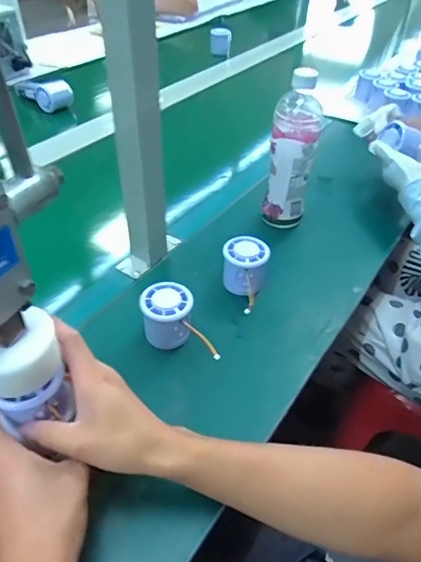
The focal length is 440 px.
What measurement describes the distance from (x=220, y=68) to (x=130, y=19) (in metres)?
1.12

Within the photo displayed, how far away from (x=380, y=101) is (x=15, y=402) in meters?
0.94

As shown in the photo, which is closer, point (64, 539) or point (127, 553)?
point (64, 539)

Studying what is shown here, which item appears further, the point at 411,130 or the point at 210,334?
the point at 411,130

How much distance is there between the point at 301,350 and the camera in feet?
1.73

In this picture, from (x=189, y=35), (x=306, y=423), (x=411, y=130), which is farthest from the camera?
(x=189, y=35)

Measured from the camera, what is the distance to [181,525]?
1.254 ft

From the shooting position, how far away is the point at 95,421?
33.5 centimetres

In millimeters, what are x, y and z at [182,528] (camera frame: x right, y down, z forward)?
(-24, 212, 381)

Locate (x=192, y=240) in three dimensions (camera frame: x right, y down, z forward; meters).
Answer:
(-0.026, -0.058, 0.637)

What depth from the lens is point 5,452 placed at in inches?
12.61

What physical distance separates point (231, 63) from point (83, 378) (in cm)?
130.8

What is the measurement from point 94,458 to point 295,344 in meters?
0.28

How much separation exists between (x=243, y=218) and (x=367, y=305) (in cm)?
26.7

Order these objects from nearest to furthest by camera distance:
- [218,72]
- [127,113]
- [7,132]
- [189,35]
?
[7,132] < [127,113] < [218,72] < [189,35]

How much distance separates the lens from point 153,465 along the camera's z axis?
0.34m

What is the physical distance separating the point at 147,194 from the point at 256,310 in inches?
7.56

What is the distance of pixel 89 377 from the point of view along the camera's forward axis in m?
0.35

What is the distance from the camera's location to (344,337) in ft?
2.56

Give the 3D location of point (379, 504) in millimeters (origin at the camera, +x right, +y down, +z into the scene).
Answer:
(129, 170, 338)

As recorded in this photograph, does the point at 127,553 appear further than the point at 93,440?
Yes

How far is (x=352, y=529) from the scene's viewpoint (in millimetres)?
341

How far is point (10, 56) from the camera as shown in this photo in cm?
105.1
